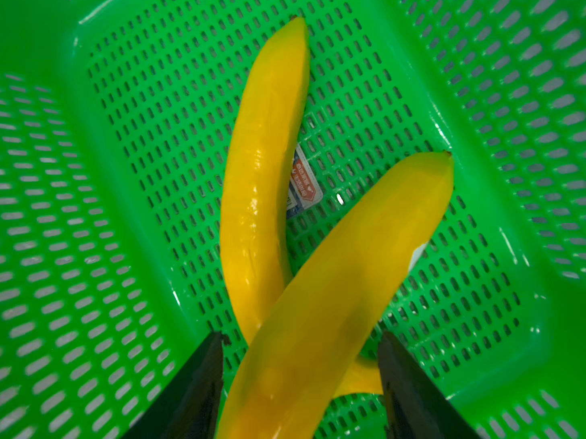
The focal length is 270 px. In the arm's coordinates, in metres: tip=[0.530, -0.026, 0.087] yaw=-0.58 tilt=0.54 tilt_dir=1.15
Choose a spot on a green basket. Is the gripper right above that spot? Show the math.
Green basket: at (525, 62)
Spot straight below the gripper: (303, 338)
Error right in the picture: about 0.089 m
Error up in the picture: about 0.101 m
Picture right, in the arm's axes = (cos(yaw), sin(yaw)) = (cos(-0.58), sin(-0.58)) = (0.836, -0.548)
Picture up, in the arm's axes = (-sin(yaw), cos(yaw)) = (0.548, 0.836)
Move = error right * picture right + error up * picture up = 0.089 * (0.836, -0.548) + 0.101 * (0.548, 0.836) = (0.130, 0.036) m
Goal = tip + move = (0.530, -0.026) + (0.130, 0.036) = (0.660, 0.010) m
Distance to move = sqrt(0.130^2 + 0.036^2) = 0.135 m
Lined up (within 0.02 m)? 0.135 >= 0.02, so no
